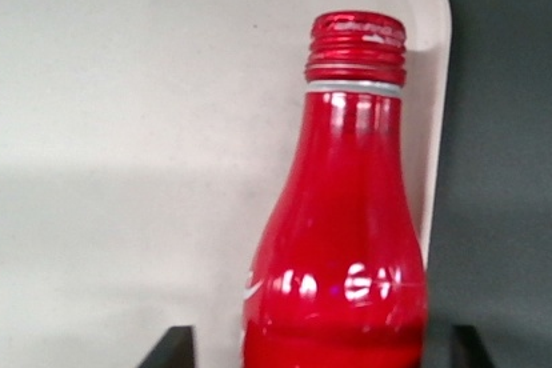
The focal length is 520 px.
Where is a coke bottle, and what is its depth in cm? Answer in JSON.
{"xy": [343, 287], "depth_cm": 13.5}
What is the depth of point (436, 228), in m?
0.178
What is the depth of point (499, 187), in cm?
17.8
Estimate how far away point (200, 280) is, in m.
0.178
